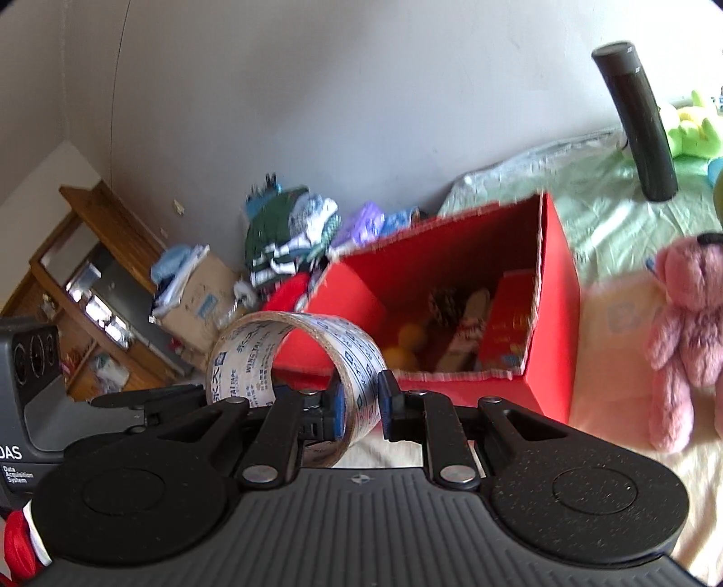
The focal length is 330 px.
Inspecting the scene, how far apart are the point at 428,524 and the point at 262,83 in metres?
0.983

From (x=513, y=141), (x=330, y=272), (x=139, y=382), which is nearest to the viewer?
(x=330, y=272)

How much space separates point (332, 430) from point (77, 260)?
177.57 inches

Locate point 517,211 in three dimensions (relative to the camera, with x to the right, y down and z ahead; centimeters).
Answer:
(14.7, -7.8, 29.0)

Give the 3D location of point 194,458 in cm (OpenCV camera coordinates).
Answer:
(-3.4, 3.3, 5.6)

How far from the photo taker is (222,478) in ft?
0.173

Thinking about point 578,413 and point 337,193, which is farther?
point 337,193

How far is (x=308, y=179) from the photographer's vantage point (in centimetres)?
98.9

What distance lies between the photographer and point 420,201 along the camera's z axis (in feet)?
2.803

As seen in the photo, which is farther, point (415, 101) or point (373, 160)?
point (373, 160)

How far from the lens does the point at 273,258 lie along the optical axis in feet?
2.739

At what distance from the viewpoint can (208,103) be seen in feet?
2.943

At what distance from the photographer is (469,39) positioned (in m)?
0.470

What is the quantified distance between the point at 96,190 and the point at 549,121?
2.678 metres

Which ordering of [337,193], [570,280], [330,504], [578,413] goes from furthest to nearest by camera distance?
[337,193], [570,280], [578,413], [330,504]

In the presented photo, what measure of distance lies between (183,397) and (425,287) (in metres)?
0.330

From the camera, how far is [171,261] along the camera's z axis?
4.072 ft

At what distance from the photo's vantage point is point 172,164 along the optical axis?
1276 mm

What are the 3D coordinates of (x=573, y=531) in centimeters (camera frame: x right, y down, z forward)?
(3.4, 3.8, 3.6)

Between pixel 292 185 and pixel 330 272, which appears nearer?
pixel 330 272

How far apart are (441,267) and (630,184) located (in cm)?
31.3

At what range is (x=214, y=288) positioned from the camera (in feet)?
4.142

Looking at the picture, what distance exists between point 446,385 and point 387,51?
66.4 centimetres
